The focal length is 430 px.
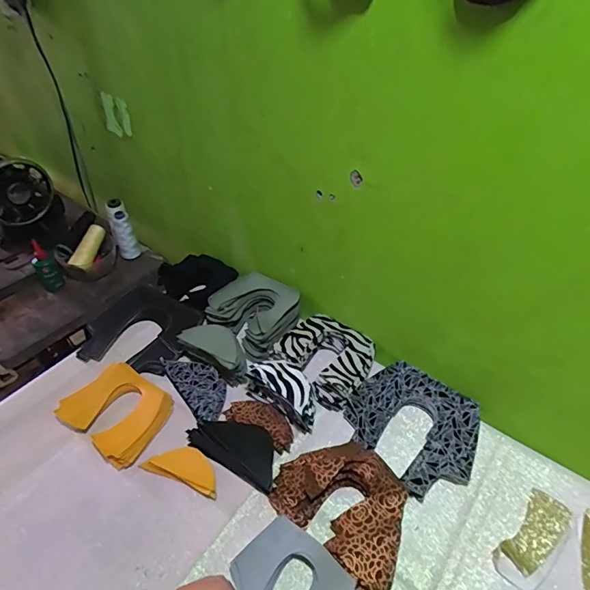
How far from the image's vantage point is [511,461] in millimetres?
664

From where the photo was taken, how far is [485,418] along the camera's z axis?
2.327ft

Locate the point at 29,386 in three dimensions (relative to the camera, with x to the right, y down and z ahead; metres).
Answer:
(-0.463, 0.160, 0.754)

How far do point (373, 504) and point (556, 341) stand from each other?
12.79 inches

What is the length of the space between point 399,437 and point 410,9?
22.99 inches

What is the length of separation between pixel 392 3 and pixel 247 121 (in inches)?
11.88

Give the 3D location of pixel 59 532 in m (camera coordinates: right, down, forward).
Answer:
(-0.322, 0.324, 0.592)

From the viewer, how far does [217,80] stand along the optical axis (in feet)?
2.205

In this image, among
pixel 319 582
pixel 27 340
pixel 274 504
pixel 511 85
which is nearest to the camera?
pixel 511 85

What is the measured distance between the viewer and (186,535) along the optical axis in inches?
23.01

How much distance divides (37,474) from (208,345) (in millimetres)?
312

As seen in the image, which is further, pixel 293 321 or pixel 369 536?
pixel 293 321

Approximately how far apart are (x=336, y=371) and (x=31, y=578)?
500 mm

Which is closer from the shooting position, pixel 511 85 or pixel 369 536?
pixel 511 85

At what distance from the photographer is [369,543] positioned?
553 millimetres

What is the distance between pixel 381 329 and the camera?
2.508 feet

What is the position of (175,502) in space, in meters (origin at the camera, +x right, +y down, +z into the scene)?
(-0.170, 0.294, 0.614)

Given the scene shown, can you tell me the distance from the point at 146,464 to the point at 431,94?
2.078 feet

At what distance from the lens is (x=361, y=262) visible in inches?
27.90

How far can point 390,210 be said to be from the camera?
62.1cm

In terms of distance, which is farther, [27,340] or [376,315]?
[27,340]

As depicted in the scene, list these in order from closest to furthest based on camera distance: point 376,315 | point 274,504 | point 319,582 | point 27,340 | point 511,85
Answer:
point 511,85 → point 319,582 → point 274,504 → point 376,315 → point 27,340

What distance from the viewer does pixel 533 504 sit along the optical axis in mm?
615
